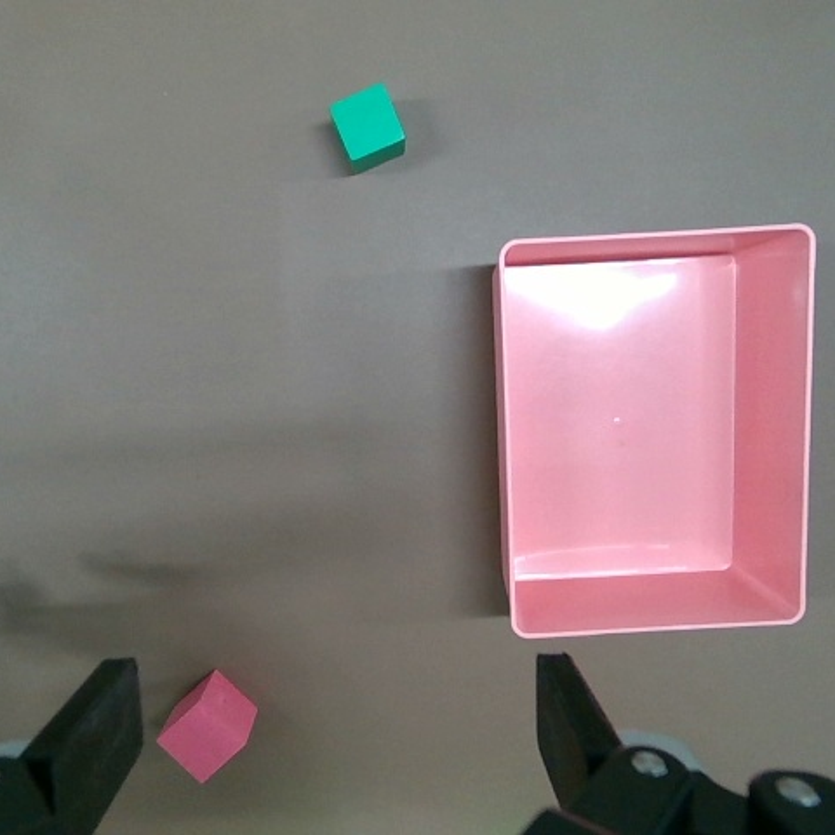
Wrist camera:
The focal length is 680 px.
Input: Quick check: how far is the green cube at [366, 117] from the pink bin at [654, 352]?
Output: 33.2 cm.
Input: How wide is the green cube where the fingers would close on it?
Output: 4.9 cm.
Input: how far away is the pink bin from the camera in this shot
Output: 62.0 cm.
